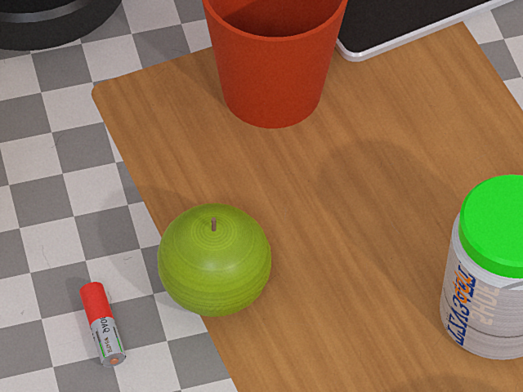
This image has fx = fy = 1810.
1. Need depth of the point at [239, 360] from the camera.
It's 102.0 cm away.
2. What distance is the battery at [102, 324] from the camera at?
Estimated at 101.6 cm.
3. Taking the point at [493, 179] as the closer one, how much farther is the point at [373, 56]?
17.8 cm more distance.
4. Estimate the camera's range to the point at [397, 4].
Approximately 116.9 cm.
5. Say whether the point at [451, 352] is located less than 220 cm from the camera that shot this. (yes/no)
Yes.
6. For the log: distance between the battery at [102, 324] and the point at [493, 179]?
It comes to 23.4 cm.
